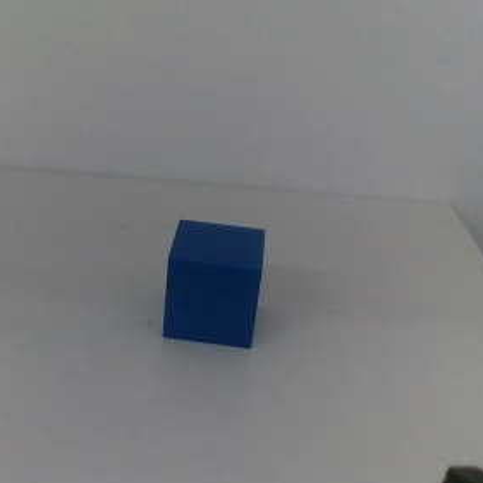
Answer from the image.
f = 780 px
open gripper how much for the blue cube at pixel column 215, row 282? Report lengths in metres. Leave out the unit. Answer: 0.051
